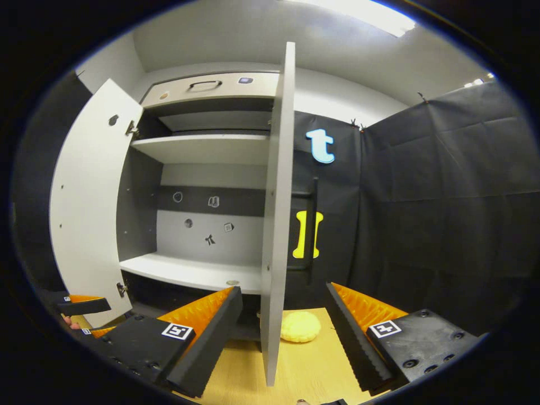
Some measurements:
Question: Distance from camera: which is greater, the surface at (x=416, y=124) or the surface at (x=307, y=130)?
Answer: The surface at (x=307, y=130).

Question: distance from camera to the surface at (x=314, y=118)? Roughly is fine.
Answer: Roughly 111 cm.

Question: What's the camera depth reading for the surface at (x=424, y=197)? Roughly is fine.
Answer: Roughly 63 cm.

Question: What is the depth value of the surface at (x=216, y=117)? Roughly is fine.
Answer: Roughly 58 cm.

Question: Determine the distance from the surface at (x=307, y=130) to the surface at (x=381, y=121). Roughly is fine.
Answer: Roughly 53 cm.

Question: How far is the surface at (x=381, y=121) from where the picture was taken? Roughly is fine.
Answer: Roughly 94 cm.

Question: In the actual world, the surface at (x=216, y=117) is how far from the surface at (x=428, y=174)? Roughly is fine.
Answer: Roughly 99 cm.

